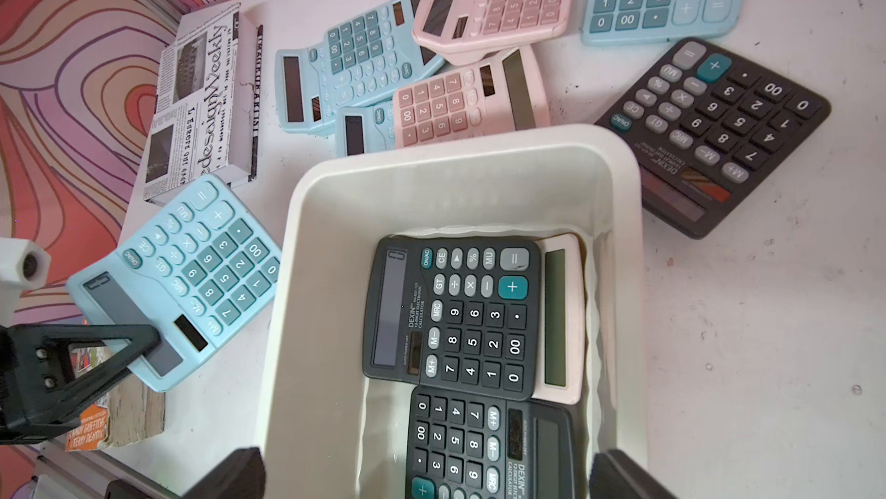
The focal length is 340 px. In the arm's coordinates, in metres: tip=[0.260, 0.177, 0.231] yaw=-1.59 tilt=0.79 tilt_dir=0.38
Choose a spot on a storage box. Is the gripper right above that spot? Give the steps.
Storage box: at (450, 187)
Spot straight below the gripper: (522, 406)
Offset right in the picture ~ -0.030 m
Offset up in the picture ~ 0.139 m
Picture right, in the arm's axes = (cos(yaw), sin(yaw)) = (cos(-1.59), sin(-1.59)) = (-0.019, -1.000)
Picture up, in the arm's axes = (-sin(yaw), cos(yaw)) = (1.000, -0.019)
Move = offset right * picture right + offset up * picture up = -0.030 * (-0.019, -1.000) + 0.139 * (1.000, -0.019) = (0.140, 0.027) m
Target = tip + move = (0.260, 0.177) + (0.140, 0.027) = (0.400, 0.204) m
Length of the move = sqrt(0.140**2 + 0.027**2) = 0.143 m
Lined up (within 0.02 m)? 0.143 >= 0.02, so no
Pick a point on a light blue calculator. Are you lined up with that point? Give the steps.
Light blue calculator: at (194, 267)
Spot straight below the gripper: (522, 406)
Offset right in the picture ~ -0.257 m
Offset up in the picture ~ 0.102 m
Picture right, in the arm's axes = (cos(yaw), sin(yaw)) = (cos(-1.59), sin(-1.59)) = (-0.019, -1.000)
Picture up, in the arm's axes = (-sin(yaw), cos(yaw)) = (1.000, -0.019)
Move = offset right * picture right + offset up * picture up = -0.257 * (-0.019, -1.000) + 0.102 * (1.000, -0.019) = (0.107, 0.255) m
Target = tip + move = (0.260, 0.177) + (0.107, 0.255) = (0.367, 0.432) m
Length of the move = sqrt(0.107**2 + 0.255**2) = 0.277 m
Lined up (within 0.02 m)? 0.277 >= 0.02, so no
